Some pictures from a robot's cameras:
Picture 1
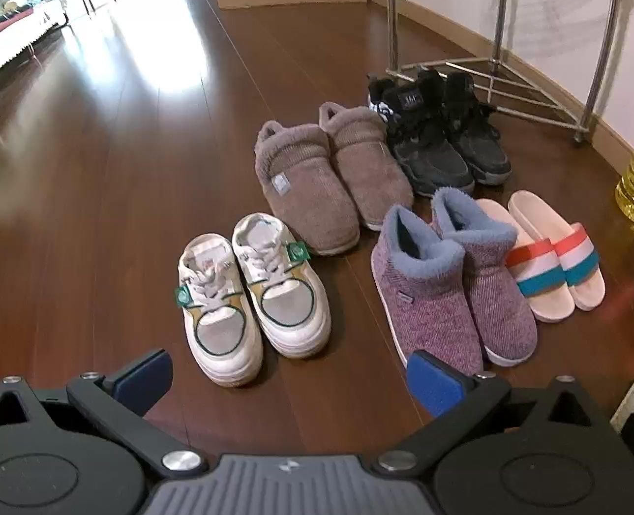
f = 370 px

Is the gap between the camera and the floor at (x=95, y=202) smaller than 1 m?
yes
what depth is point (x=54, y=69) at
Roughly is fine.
approximately 1.55 m
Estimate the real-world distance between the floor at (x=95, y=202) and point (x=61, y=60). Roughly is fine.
approximately 1.82 m
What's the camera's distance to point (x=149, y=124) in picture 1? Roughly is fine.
approximately 0.87 m
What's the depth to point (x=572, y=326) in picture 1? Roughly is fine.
approximately 0.46 m
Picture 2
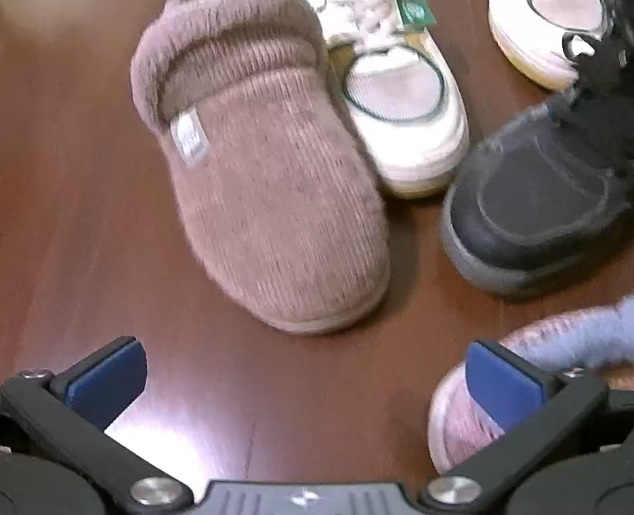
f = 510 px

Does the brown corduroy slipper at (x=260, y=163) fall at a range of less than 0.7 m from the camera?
yes
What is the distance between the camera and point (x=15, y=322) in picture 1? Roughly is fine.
approximately 0.55 m
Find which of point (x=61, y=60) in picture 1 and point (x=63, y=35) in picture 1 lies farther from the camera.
point (x=63, y=35) in picture 1
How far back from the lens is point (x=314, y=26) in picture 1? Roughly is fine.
approximately 1.20 m
